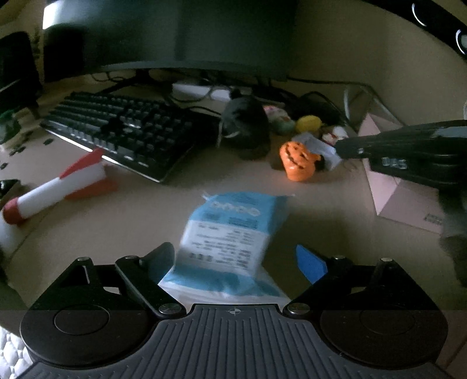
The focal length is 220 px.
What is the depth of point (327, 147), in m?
0.311
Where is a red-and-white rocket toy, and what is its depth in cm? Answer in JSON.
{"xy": [85, 179], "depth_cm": 21.9}
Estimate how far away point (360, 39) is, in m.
0.318
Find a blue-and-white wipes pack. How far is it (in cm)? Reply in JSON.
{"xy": [224, 242], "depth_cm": 14.9}
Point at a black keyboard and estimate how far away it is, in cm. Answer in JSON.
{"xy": [145, 136], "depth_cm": 26.3}
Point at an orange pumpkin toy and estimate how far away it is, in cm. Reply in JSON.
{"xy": [299, 161], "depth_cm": 25.4}
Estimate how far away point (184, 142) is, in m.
0.262
